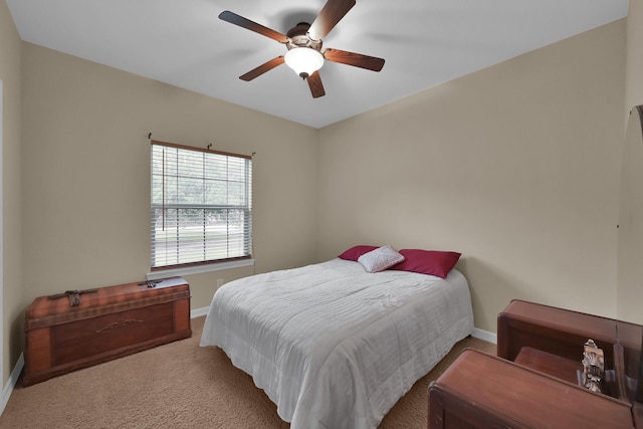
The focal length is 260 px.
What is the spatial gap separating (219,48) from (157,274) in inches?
91.5

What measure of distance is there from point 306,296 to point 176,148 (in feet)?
7.43

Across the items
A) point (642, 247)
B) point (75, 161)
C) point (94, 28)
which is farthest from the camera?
point (75, 161)

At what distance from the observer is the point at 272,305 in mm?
1832

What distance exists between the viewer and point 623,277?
4.47 ft

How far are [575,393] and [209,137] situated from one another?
3.54 metres

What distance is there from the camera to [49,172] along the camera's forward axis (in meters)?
2.29

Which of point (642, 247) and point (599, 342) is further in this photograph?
point (599, 342)

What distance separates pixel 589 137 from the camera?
2066mm

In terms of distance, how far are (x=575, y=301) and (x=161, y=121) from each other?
4231 mm

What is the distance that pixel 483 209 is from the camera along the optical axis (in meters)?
2.62

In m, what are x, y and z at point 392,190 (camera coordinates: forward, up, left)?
(3.38, 0.31, -0.91)

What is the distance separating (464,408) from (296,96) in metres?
3.20

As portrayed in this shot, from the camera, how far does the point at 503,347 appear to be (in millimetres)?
1446

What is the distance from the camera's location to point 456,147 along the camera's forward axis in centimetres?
281

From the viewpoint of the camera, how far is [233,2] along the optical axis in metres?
1.77

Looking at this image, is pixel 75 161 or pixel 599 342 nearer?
pixel 599 342

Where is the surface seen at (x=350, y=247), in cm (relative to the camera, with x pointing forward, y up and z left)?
(391, -49, -43)

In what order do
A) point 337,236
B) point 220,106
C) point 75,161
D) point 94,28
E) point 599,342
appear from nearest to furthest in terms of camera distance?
1. point 599,342
2. point 94,28
3. point 75,161
4. point 220,106
5. point 337,236

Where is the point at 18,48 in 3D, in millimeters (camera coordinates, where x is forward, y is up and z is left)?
(2066, 1304, 2382)

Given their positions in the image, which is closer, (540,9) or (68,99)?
(540,9)

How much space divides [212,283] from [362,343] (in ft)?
7.72

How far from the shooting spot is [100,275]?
2.54 meters
